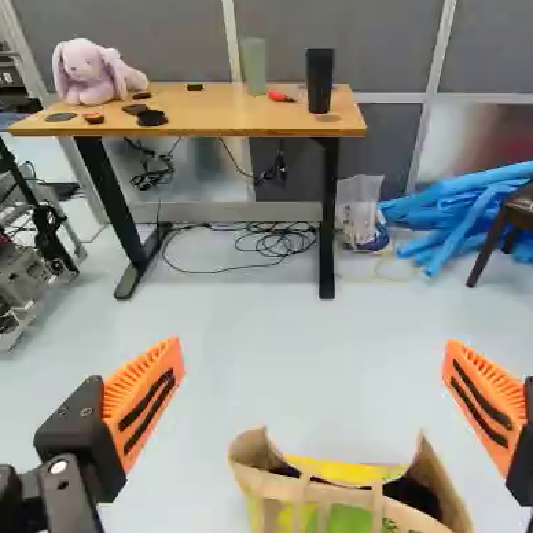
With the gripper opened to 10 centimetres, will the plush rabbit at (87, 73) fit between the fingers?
no
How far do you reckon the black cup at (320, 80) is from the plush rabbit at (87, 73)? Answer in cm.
74.0 centimetres
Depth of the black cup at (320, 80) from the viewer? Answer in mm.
959 millimetres
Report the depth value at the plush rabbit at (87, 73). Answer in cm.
102.0 centimetres
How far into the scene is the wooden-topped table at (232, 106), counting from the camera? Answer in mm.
1087 millimetres
